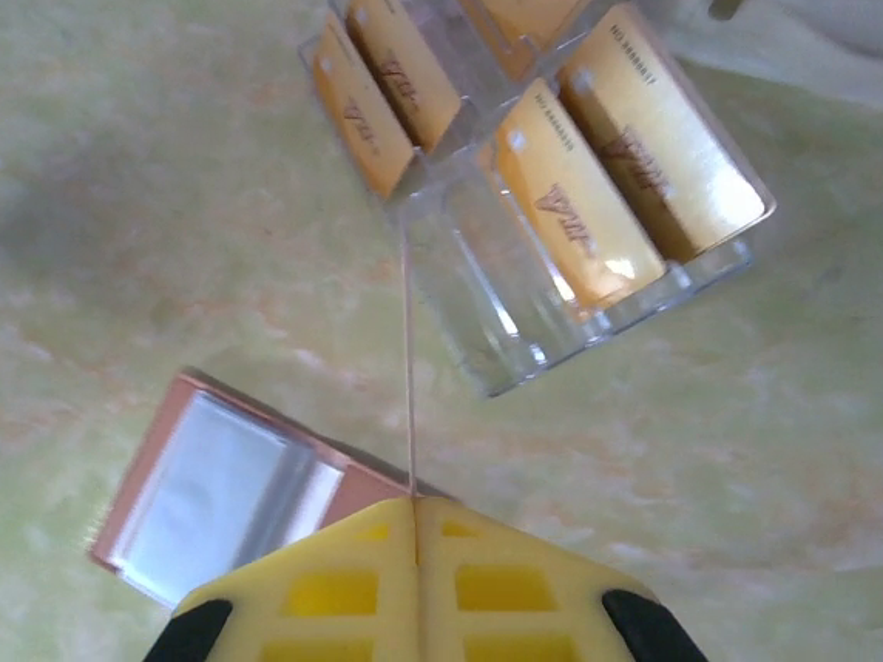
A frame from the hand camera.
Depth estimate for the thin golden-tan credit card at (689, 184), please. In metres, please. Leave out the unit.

0.201

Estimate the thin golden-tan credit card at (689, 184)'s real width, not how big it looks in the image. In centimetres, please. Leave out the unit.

4.0

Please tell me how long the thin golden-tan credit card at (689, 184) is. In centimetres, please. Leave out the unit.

8.6

